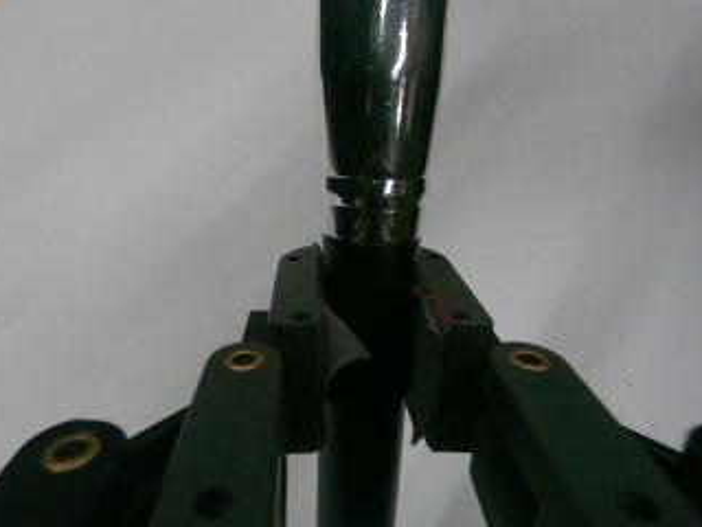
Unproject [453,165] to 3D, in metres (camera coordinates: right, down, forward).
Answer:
(0.049, -0.048, 0.237)

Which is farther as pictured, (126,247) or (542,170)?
(542,170)

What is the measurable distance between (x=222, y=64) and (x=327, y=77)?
232 millimetres

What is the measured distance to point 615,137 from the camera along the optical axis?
0.251 meters

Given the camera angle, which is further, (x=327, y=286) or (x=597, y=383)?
(x=597, y=383)

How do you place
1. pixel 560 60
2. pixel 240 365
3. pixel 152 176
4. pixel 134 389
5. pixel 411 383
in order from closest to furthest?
pixel 240 365 → pixel 411 383 → pixel 134 389 → pixel 152 176 → pixel 560 60

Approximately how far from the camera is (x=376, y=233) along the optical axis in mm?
84

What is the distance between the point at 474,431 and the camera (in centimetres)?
8.0

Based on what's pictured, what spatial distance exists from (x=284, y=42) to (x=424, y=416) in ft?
0.886

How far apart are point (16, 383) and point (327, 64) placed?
0.565ft

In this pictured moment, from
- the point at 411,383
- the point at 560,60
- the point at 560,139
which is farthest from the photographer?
the point at 560,60

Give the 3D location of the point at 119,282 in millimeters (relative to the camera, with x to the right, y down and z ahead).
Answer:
(-99, 8, 195)

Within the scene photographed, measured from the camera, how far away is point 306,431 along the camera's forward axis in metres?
0.078

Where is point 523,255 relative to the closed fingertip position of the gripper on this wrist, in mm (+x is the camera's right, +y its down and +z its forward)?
(72, -10, 96)

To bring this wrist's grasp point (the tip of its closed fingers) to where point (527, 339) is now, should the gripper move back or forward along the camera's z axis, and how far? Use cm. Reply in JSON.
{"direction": "forward", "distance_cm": 7.5}

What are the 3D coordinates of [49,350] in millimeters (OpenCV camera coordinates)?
(-119, 34, 177)

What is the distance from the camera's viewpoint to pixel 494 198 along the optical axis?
0.743 feet

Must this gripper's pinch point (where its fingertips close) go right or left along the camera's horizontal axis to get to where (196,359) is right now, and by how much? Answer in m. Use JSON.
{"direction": "left", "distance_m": 0.060}

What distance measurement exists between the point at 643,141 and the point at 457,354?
228mm

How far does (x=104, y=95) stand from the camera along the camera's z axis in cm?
26.1

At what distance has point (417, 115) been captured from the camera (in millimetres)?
78

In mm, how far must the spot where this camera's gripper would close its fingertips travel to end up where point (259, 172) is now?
137

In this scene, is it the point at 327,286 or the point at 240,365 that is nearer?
the point at 240,365

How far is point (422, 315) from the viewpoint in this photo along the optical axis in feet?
0.281

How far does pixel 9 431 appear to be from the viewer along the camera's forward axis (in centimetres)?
15.9

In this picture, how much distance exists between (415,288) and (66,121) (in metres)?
0.245

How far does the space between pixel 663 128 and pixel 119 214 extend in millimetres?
274
